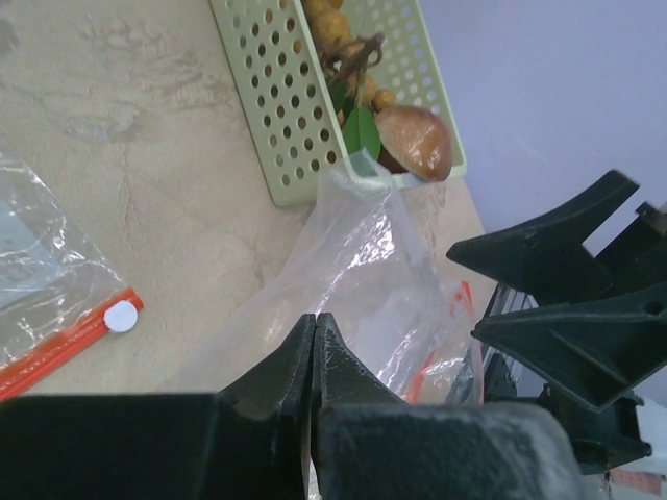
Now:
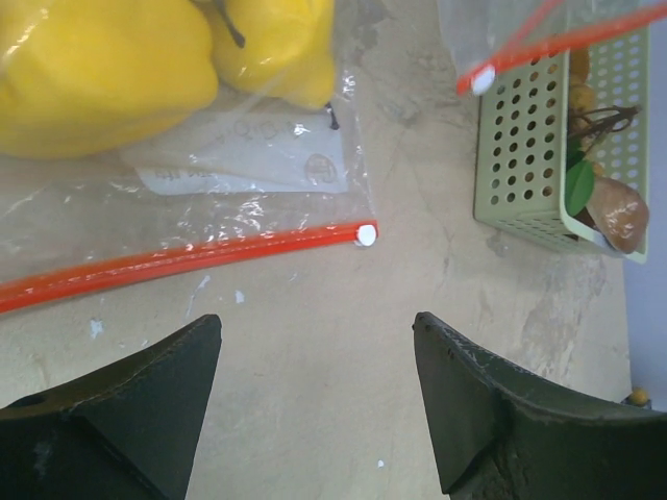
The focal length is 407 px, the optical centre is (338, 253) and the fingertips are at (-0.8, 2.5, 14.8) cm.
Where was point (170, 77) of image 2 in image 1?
out of view
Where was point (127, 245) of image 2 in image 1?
out of view
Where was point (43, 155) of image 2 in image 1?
out of view
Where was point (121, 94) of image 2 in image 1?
out of view
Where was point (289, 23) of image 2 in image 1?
out of view
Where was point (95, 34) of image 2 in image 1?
out of view
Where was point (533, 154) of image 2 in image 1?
[302, 116]
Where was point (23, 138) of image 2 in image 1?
out of view
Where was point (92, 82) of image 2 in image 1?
out of view
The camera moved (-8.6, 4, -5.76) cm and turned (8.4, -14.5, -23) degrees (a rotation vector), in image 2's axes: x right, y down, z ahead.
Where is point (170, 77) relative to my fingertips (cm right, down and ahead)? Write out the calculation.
Match in image 1: out of view, so can't triangulate
Depth ~ 15.6 cm
Right of the camera = (x - centre x) * depth / focal length = (170 - 338) * 15.6 / 407 = -6.4 cm
Down from the camera = (y - centre y) * depth / focal length = (77 - 253) * 15.6 / 407 = -6.7 cm
Offset = (right, down, depth) - fingertips = (-6.4, -6.7, 15.6) - (-0.8, 2.5, 14.8) = (-5.6, -9.2, 0.8) cm
Between the fingers? no
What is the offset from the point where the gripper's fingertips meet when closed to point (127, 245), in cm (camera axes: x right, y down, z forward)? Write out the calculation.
Match in image 1: out of view, so can't triangulate
Depth ~ 19.3 cm
Right of the camera = (x - centre x) * depth / focal length = (127 - 338) * 19.3 / 407 = -10.0 cm
Down from the camera = (y - centre y) * depth / focal length = (245 - 253) * 19.3 / 407 = -0.4 cm
Offset = (right, down, depth) - fingertips = (-10.0, -0.4, 19.3) - (-0.8, 2.5, 14.8) = (-9.2, -2.9, 4.5) cm
Between the fingers? no
